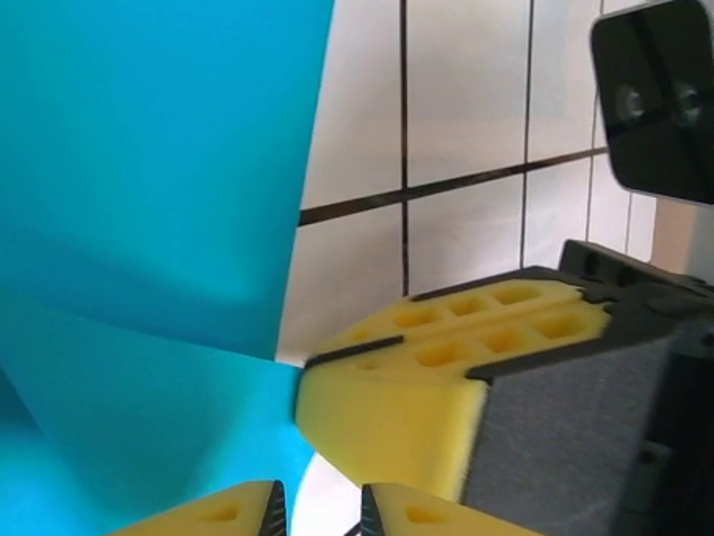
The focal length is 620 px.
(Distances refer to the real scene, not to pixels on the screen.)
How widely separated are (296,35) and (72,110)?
61 millimetres

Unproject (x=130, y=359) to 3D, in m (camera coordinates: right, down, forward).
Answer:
(-0.042, 0.017, 0.112)

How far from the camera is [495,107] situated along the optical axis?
23.9 centimetres

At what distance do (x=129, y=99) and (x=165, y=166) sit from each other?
1.4 centimetres

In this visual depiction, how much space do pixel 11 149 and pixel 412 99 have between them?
12.4 centimetres

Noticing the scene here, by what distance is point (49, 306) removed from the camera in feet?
0.329

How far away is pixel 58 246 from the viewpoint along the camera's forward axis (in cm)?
10.1

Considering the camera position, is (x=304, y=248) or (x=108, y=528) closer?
(x=108, y=528)

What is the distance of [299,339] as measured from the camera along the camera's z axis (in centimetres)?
15.8

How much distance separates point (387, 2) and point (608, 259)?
3.60 inches

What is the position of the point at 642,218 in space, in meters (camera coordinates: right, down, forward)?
(0.214, -0.037, 0.479)

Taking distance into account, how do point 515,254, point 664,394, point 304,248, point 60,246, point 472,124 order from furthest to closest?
point 515,254, point 472,124, point 304,248, point 664,394, point 60,246

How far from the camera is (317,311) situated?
0.534 ft

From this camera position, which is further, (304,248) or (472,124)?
(472,124)

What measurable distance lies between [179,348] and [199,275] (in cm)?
1.7

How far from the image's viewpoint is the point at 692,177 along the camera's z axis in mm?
134

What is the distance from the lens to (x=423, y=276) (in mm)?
208

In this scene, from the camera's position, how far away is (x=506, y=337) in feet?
0.424

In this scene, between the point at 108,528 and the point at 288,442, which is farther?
the point at 288,442

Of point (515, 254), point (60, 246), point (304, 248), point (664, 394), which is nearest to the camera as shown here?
point (60, 246)

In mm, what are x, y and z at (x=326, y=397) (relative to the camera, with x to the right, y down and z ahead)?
(-6, 27, 126)

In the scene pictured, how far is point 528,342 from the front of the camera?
122 millimetres

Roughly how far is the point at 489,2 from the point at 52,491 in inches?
8.11
